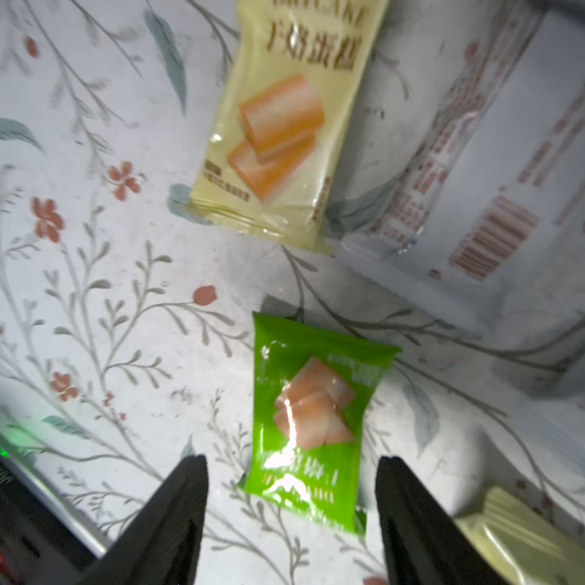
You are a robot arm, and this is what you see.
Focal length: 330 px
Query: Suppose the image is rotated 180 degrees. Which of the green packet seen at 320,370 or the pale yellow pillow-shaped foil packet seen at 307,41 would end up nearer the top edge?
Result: the green packet
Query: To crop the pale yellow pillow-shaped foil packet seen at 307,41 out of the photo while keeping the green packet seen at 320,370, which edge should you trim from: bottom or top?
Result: top
